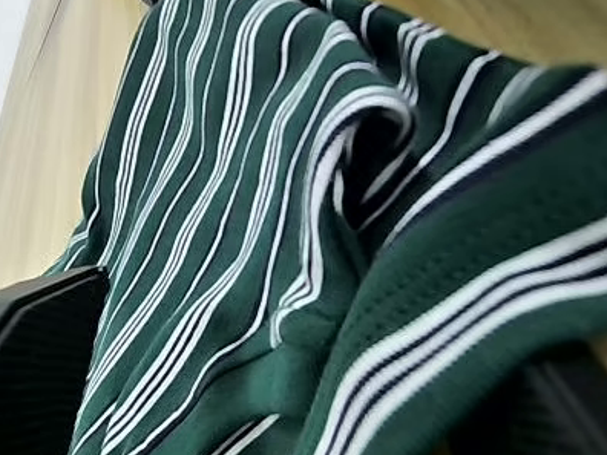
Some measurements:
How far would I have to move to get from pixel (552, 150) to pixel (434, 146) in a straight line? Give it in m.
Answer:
0.028 m
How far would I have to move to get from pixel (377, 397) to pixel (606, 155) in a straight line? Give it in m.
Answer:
0.047 m
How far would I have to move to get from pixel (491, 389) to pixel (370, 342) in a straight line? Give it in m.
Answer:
0.018 m
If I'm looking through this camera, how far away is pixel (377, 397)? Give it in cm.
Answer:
7.4 cm
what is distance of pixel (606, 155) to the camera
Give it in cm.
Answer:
7.1 cm
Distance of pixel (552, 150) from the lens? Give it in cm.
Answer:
7.1 cm
